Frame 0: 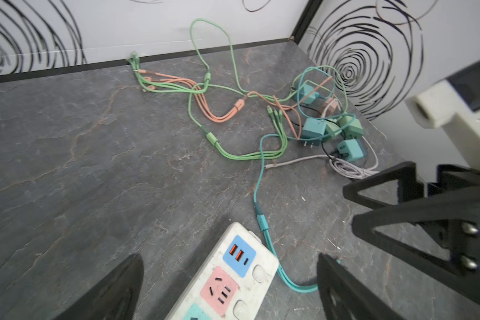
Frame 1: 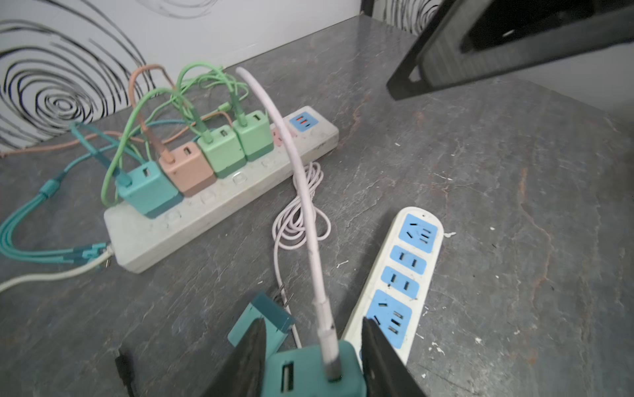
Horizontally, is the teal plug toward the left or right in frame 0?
Right.
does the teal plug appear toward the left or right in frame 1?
Left.
